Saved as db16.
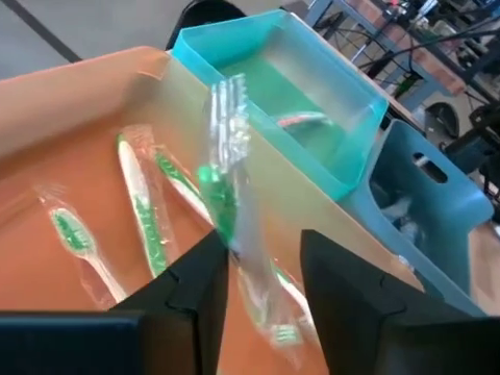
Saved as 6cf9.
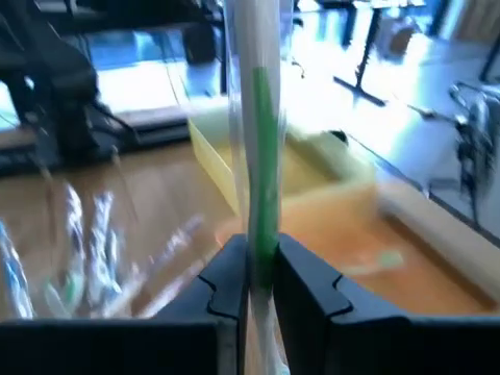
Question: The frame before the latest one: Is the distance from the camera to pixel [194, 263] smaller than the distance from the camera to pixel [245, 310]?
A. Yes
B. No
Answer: A

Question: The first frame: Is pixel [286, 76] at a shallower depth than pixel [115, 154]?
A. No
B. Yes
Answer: A

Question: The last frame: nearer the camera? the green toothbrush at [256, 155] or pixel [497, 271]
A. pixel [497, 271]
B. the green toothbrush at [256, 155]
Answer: B

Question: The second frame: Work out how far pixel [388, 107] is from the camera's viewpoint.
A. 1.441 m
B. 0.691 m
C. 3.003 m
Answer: C

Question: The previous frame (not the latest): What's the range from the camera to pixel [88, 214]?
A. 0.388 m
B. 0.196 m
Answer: B

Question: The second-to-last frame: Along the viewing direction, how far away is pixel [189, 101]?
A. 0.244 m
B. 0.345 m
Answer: A

